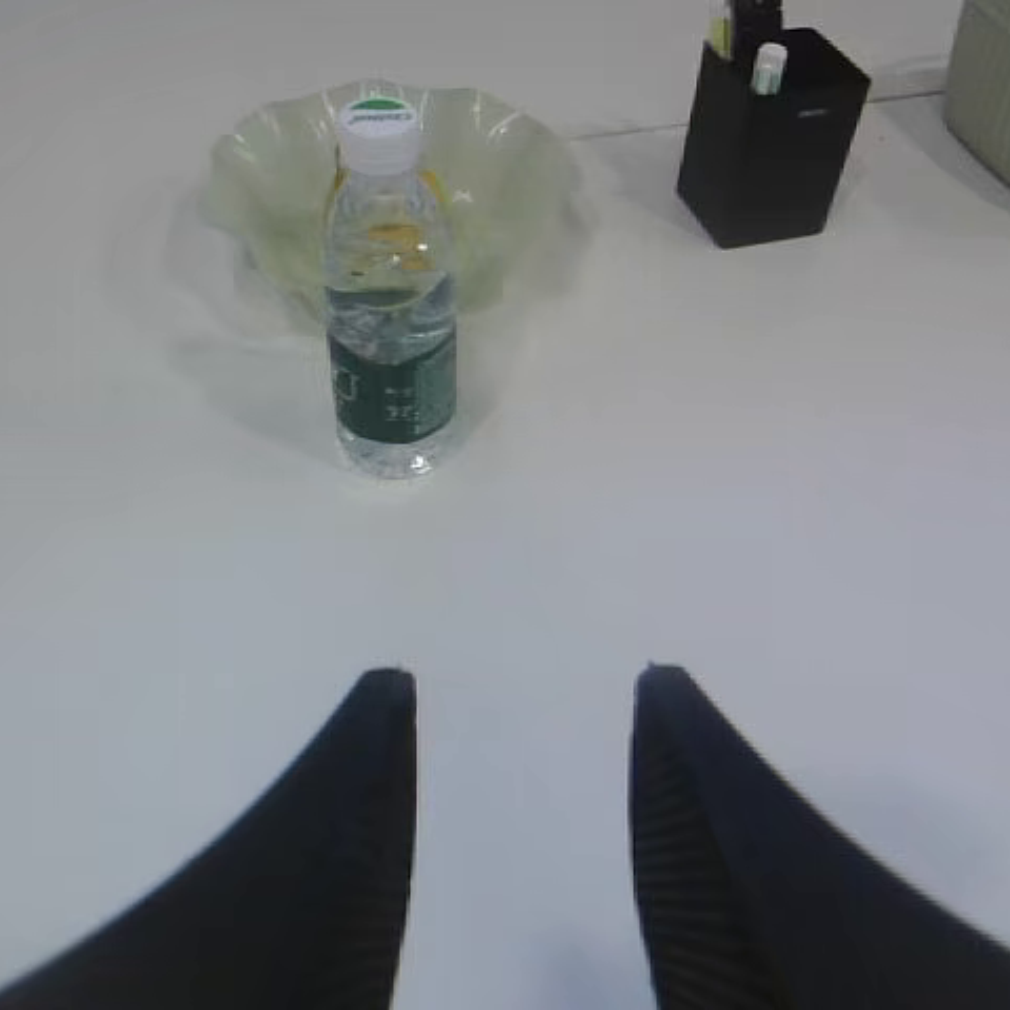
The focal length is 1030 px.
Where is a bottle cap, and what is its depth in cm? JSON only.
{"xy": [379, 131], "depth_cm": 38.8}
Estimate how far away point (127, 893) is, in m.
0.37
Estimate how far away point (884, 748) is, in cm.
41.7
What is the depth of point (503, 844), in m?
0.39
